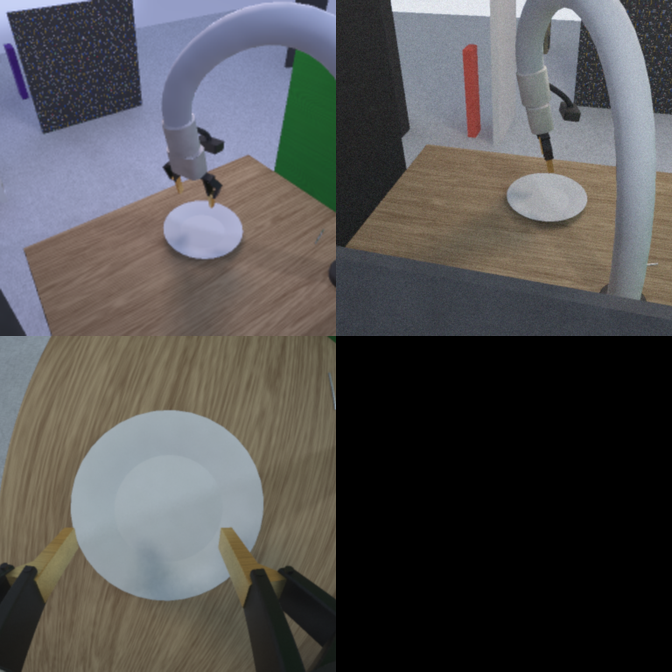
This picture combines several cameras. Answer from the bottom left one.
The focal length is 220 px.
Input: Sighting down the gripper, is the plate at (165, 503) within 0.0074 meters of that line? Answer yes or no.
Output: No.
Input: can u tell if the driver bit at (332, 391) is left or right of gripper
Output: Right.
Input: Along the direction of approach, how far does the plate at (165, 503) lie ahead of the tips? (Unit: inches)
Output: 3.9 inches.
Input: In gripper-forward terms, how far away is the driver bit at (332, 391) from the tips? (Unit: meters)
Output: 0.144 meters.
